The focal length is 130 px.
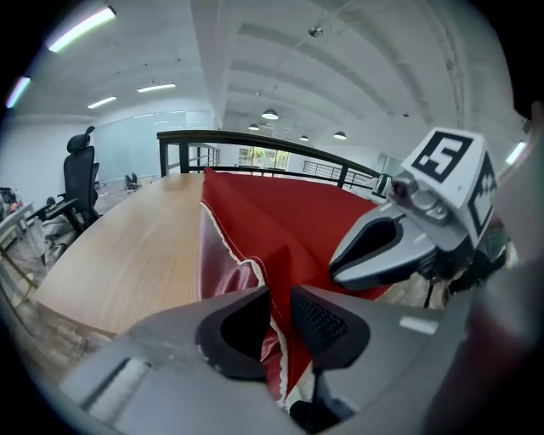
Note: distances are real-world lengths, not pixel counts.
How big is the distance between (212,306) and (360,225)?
0.172 metres

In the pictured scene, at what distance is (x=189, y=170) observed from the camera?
74.1 cm

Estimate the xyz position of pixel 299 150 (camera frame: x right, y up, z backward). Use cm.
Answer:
(17.9, 55.5, -91.7)

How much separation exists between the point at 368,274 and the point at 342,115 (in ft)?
22.408

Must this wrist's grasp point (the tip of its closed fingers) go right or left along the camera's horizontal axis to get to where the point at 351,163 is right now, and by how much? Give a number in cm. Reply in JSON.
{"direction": "right", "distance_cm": 76.6}

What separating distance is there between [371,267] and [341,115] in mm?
6765

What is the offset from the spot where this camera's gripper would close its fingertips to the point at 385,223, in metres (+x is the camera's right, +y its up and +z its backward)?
(0.116, 0.052, -0.011)

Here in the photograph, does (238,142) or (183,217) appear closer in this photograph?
(183,217)

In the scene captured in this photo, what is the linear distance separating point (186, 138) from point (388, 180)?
160.8cm

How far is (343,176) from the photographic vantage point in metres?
1.231

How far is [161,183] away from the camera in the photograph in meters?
0.436

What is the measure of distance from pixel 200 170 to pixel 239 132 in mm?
365

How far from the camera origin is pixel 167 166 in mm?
675

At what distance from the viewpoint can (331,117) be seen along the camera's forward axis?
15.090 ft

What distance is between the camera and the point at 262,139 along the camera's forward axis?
78.5 cm

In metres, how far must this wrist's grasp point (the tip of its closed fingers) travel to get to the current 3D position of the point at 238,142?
0.901

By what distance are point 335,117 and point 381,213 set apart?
686.0 centimetres

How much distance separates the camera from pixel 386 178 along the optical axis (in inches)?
36.18

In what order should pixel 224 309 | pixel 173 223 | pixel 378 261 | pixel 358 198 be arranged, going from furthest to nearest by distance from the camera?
1. pixel 358 198
2. pixel 173 223
3. pixel 378 261
4. pixel 224 309

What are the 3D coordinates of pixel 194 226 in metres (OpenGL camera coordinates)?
(-0.162, -0.008, -0.229)

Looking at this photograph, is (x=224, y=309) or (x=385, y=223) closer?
(x=224, y=309)

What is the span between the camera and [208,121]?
3655mm

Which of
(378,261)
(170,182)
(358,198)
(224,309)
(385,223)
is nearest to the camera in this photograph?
(224,309)

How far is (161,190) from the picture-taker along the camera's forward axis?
14.35 inches

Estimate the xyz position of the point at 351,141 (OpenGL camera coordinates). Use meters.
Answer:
(3.546, 3.834, -5.010)

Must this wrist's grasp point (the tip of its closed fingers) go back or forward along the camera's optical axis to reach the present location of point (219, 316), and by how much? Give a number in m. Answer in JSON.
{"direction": "back", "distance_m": 0.055}

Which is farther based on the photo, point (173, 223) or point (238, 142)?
point (238, 142)
